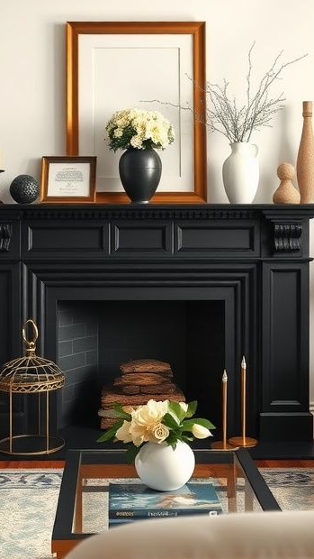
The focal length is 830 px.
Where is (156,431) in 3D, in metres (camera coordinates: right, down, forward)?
(0.00, 0.45, 2.46)

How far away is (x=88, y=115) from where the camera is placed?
4.42 m

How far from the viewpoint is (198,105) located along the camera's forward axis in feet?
14.5

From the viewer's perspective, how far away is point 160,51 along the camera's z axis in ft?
14.4

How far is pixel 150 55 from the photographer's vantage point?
4402 mm

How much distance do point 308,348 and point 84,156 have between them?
157cm

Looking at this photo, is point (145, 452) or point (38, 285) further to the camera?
point (38, 285)

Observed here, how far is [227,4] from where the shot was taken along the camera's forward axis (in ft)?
14.5

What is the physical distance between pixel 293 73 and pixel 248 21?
1.22ft

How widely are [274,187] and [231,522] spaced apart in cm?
378

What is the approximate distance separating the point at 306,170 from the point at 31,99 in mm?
1524

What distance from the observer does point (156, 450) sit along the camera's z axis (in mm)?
2495

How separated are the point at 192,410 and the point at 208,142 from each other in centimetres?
222

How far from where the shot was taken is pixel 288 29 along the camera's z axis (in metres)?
4.43

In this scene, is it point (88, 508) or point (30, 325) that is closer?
point (88, 508)

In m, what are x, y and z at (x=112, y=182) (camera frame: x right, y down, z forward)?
(-0.24, -0.52, 4.45)

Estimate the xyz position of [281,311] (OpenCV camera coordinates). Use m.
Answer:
(0.66, 0.17, 4.42)

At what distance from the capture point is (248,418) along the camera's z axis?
444cm

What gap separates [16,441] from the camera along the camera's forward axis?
4.34 metres

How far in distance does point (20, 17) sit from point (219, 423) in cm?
245
